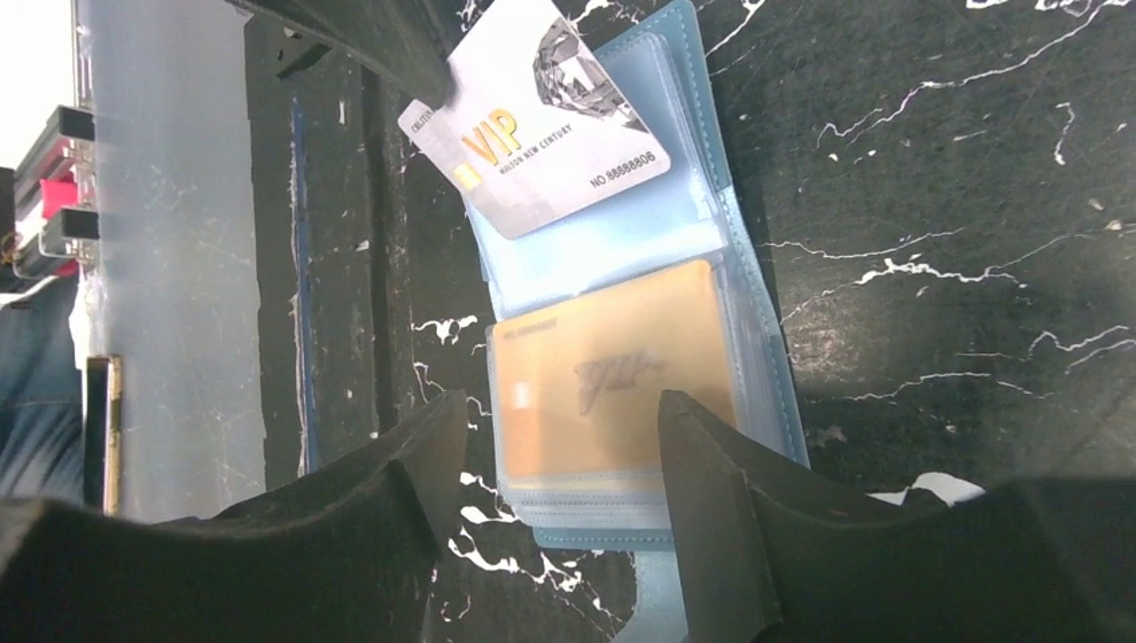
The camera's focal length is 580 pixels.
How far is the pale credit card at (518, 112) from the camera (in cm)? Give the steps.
True size ≈ 5.3 cm
Edge pixels: (460, 46), (596, 201)
Size in pixels = √((596 - 460)² + (201 - 46)²) = 206 px
Depth = focal length × true size / size in pixels = 580 × 5.3 / 206 = 14.9 cm
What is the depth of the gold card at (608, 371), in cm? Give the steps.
True size ≈ 5.5 cm
Edge pixels: (595, 292), (626, 472)
Size in pixels = √((626 - 595)² + (472 - 292)²) = 183 px
Depth = focal length × true size / size in pixels = 580 × 5.5 / 183 = 17.4 cm
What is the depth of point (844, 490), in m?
0.081
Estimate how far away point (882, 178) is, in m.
0.146
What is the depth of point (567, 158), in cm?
15.6
